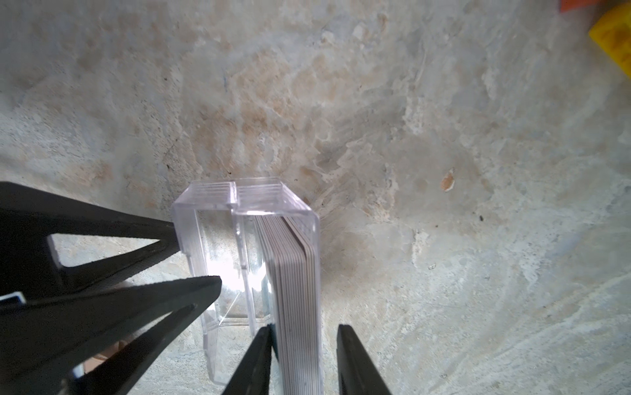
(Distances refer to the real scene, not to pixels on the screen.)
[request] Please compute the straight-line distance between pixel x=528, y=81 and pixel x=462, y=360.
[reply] approx. 18.6cm
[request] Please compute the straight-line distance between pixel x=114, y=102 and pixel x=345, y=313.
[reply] approx. 20.4cm
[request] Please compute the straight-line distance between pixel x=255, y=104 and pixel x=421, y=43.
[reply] approx. 9.7cm
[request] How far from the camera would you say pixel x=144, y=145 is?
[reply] approx. 14.3cm
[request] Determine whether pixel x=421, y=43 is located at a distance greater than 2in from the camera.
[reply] yes
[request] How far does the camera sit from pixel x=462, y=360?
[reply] approx. 17.6cm
